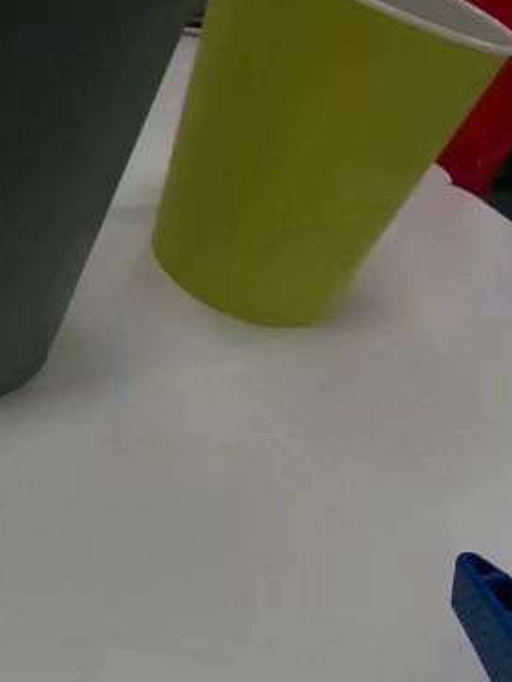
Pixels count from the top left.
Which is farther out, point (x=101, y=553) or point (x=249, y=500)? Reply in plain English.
Comparing point (x=101, y=553) with point (x=249, y=500), the object at greater depth is point (x=249, y=500).
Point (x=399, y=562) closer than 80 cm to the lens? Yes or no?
yes
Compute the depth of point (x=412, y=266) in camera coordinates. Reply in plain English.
In this image, the depth of point (x=412, y=266) is roughly 71.5 cm.
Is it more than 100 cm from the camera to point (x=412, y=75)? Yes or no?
no
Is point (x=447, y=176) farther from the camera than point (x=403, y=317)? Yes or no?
yes
